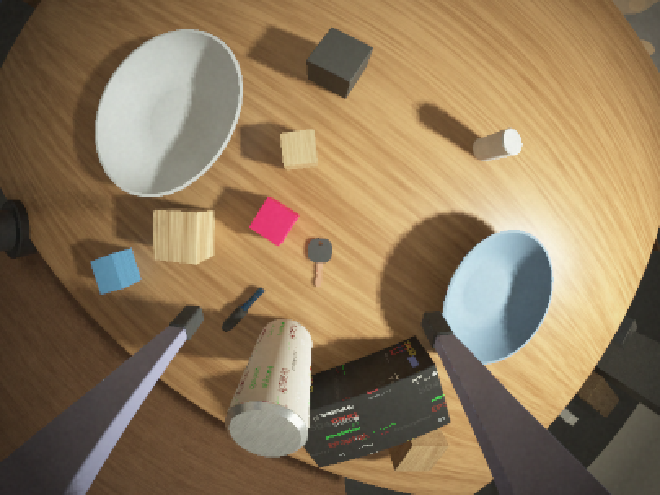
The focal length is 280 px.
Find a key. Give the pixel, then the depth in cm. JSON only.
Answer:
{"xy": [320, 256], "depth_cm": 26.3}

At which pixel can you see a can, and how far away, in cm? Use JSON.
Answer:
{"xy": [274, 393], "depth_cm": 15.7}

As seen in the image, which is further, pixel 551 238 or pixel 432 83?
pixel 551 238

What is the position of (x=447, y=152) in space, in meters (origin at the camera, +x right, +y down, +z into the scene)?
(0.117, -0.093, 0.254)

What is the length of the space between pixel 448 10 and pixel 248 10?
9.04 inches

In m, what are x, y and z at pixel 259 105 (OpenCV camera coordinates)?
(-0.067, -0.135, 0.240)

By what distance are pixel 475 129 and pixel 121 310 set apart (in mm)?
446

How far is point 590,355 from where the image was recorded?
313mm

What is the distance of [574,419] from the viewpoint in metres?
0.770

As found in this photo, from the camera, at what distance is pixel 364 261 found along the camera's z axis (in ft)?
0.880

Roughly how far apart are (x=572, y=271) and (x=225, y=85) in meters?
0.468

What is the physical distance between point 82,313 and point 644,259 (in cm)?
132.8

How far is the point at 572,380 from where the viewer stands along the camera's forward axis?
318 millimetres

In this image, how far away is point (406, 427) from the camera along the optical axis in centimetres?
23.5

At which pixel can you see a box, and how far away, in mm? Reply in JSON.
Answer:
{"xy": [374, 404], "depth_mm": 228}

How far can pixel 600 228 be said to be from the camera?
0.908 feet

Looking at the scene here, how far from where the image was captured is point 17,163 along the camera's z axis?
22.8 centimetres

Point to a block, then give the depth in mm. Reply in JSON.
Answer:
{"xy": [274, 220], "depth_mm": 229}

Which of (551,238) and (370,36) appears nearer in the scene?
(370,36)

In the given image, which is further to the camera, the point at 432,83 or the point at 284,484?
the point at 284,484

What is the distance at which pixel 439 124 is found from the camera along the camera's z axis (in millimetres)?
249

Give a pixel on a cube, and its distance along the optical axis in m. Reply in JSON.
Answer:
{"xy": [299, 148], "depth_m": 0.222}

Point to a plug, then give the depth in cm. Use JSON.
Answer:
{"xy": [240, 311], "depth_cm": 26.0}
